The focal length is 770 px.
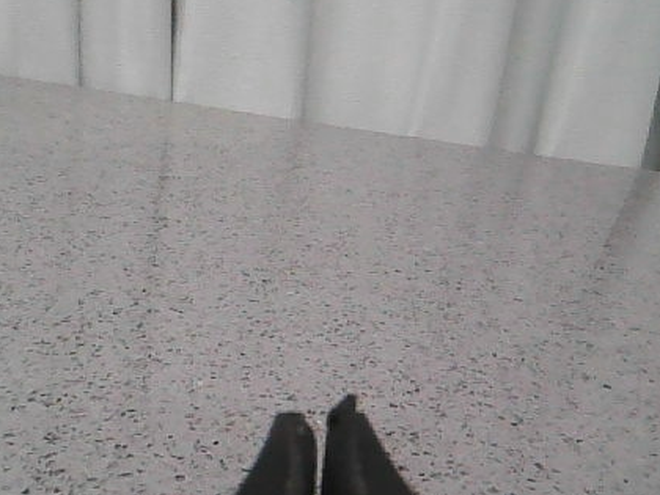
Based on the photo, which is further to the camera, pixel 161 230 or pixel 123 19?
pixel 123 19

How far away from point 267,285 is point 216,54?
0.302 meters

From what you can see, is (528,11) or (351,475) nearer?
(351,475)

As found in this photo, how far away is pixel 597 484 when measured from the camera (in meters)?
0.262

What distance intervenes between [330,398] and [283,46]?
15.17 inches

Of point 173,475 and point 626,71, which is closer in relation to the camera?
point 173,475

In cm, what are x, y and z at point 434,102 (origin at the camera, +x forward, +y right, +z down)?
(62.4, 8.4, -11.6)

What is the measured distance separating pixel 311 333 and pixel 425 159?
0.293 meters

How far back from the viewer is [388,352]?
0.318m

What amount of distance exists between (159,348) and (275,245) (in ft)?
0.383

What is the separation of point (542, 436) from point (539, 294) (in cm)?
12.5

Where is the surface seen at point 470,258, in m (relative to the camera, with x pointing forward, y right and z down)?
(0.424, 0.077, 0.006)

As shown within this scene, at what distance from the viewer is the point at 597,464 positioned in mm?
272

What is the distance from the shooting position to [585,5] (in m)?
0.601

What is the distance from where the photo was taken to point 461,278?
39.8 centimetres

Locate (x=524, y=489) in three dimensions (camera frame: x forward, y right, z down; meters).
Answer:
(0.253, 0.063, 0.078)

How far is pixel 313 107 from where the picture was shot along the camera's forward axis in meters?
0.649

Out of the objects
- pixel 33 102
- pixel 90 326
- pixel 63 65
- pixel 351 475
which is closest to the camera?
pixel 351 475

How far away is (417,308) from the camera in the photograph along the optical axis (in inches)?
14.14

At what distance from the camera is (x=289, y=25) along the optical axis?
59.7 cm

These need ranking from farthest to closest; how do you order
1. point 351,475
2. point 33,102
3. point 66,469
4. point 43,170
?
point 33,102 → point 43,170 → point 66,469 → point 351,475

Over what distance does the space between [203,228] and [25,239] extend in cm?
8.7

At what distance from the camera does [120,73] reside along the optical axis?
607 mm
